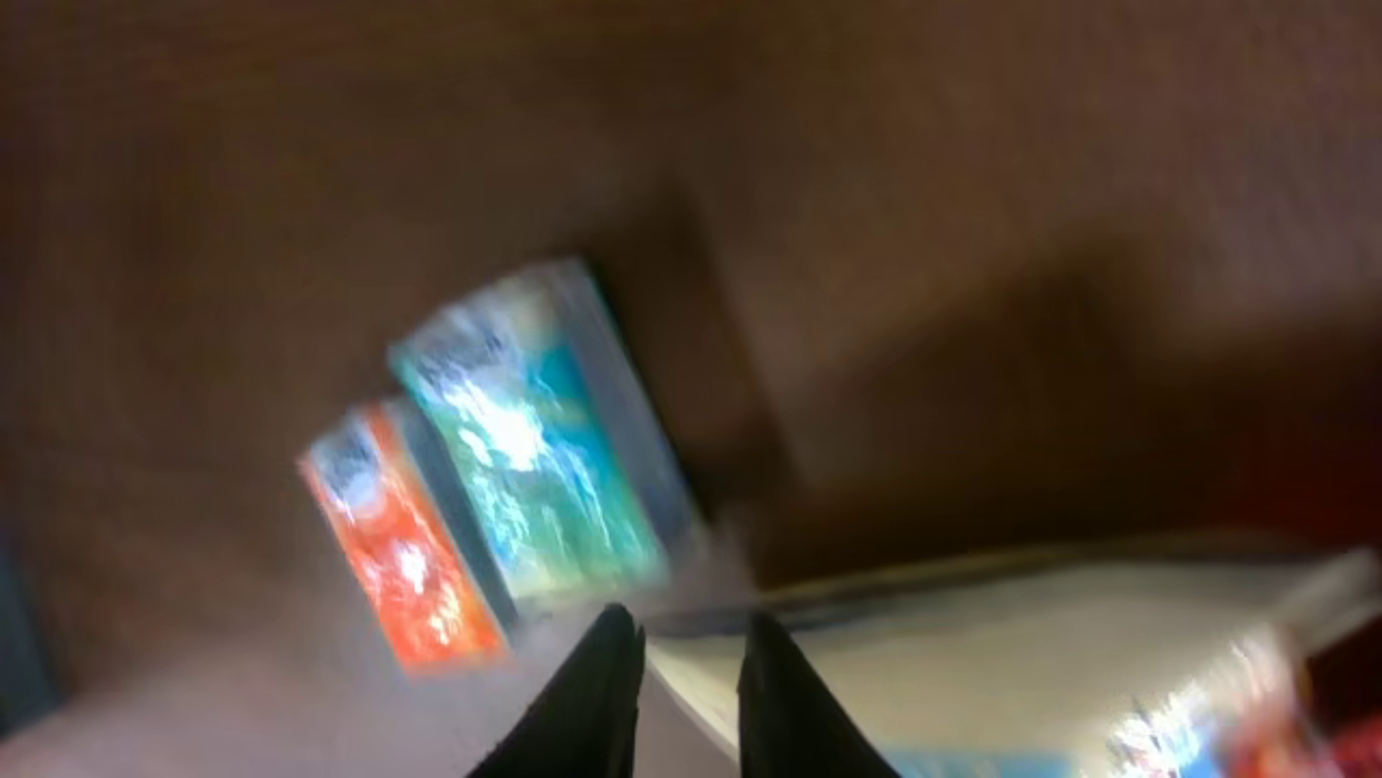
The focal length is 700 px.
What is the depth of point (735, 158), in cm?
15.3
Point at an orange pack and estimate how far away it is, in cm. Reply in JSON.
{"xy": [439, 623], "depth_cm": 20.1}
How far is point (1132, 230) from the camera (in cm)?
12.2
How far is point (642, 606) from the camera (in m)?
0.196
